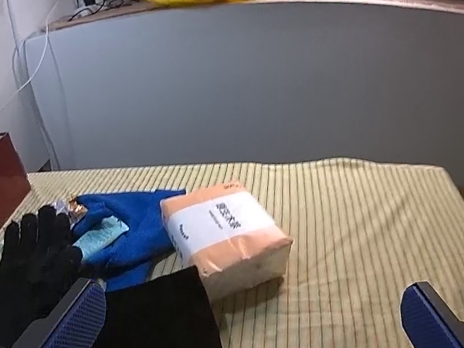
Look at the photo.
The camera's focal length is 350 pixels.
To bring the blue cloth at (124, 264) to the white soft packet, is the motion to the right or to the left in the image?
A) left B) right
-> B) right
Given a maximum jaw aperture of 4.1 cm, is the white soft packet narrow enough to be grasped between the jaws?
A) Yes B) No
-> B) No
